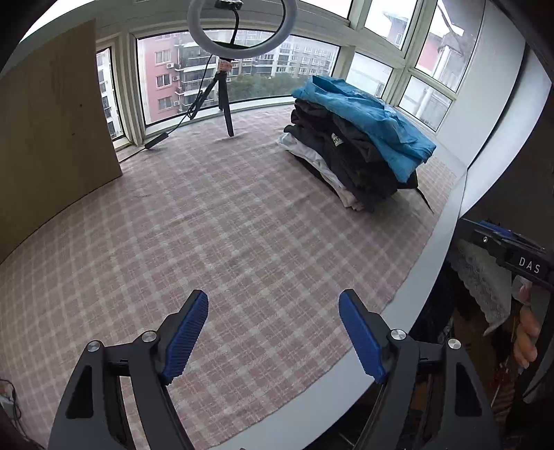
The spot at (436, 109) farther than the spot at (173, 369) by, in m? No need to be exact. 0.96
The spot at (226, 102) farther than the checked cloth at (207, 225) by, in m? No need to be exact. 0.12
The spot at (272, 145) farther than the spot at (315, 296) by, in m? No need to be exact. 0.22
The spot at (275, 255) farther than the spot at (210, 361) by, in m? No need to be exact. 0.11
